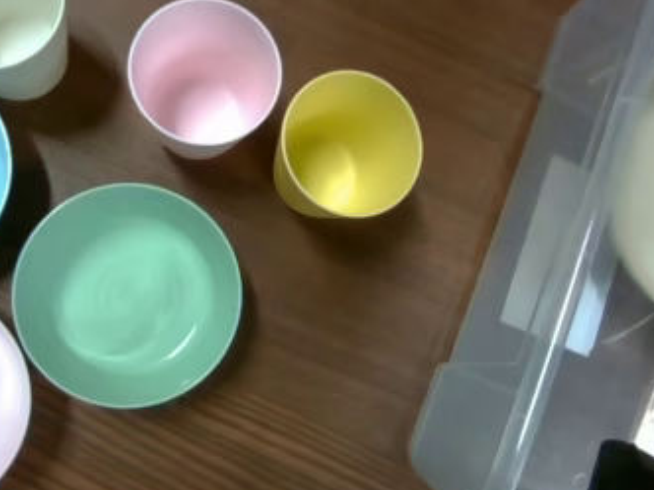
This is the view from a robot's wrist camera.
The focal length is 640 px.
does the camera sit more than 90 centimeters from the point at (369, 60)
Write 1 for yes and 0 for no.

0

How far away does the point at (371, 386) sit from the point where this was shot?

~40.6 centimeters

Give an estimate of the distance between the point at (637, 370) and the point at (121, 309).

~34.8 centimeters

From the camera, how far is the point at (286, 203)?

~40.2 centimeters

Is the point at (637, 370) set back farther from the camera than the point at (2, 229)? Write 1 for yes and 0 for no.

1

